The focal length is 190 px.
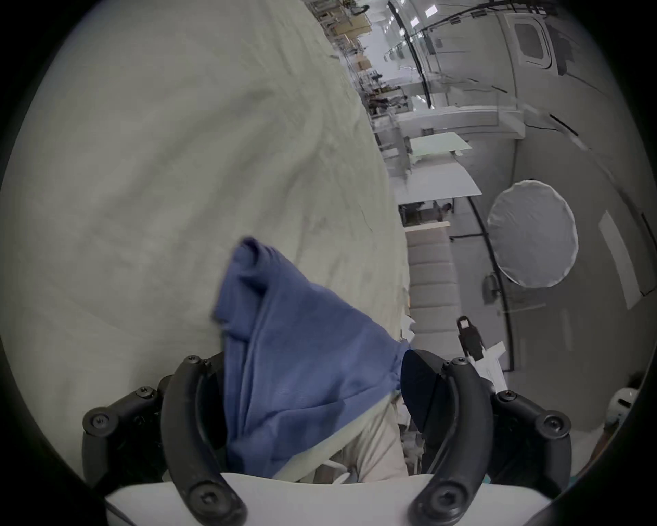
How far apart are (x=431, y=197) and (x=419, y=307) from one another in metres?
2.330

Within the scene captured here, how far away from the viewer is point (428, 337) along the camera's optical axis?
1.013 m

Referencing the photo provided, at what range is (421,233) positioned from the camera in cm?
138.5

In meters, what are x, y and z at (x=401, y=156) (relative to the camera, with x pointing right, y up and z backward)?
(1.410, 2.065, -3.227)

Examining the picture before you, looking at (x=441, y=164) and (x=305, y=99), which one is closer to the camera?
(x=305, y=99)

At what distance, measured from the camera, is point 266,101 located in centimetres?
15.6

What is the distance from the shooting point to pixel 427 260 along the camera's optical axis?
4.123 ft

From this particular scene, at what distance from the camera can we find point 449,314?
103.2cm

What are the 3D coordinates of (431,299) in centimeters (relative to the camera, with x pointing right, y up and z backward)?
(65.5, -22.9, -111.9)

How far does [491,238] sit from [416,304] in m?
0.930

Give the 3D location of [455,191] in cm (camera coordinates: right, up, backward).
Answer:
(206.1, 117.2, -260.8)

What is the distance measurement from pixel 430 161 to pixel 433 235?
121.77 inches

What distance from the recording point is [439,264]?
120.9 centimetres

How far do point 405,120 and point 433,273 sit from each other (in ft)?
17.610

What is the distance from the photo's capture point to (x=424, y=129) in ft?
14.315

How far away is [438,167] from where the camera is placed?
3152mm

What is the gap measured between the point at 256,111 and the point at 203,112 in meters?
0.065

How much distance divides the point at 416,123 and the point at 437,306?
5642 millimetres

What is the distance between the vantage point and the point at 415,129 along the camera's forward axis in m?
4.413
